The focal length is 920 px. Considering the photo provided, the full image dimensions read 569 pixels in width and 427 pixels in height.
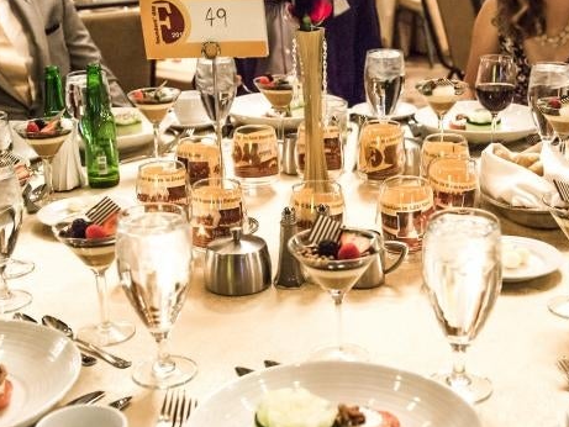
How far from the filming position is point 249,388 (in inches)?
42.7

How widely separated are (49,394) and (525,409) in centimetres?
60

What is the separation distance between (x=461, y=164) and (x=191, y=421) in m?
0.78

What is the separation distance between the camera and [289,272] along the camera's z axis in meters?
1.51

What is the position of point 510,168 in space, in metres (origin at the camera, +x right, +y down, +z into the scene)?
(0.44, -0.09, 1.76)

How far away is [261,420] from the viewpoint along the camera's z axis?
972mm

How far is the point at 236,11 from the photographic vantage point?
1.77m

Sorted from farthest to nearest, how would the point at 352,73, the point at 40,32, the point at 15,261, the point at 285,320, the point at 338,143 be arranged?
the point at 352,73 → the point at 40,32 → the point at 338,143 → the point at 15,261 → the point at 285,320

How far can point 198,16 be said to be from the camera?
1.80 metres

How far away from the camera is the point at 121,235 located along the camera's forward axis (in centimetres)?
116

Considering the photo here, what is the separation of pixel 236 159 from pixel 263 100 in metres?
0.66

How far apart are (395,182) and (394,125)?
1.55ft

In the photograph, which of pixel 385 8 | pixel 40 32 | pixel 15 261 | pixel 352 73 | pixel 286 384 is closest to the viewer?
pixel 286 384

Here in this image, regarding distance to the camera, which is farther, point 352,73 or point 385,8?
point 385,8

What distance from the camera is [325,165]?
159cm

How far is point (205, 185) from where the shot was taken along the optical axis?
1604 mm

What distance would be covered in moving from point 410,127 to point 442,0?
2776mm

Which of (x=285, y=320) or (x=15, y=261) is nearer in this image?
(x=285, y=320)

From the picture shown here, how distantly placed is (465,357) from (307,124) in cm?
51

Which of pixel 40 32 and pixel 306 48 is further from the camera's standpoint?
pixel 40 32

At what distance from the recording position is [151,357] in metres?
1.30

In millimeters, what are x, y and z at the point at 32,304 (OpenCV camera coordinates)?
(-404, 147, 1500)

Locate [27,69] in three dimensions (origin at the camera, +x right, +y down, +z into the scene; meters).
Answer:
(-0.82, -0.46, 3.02)
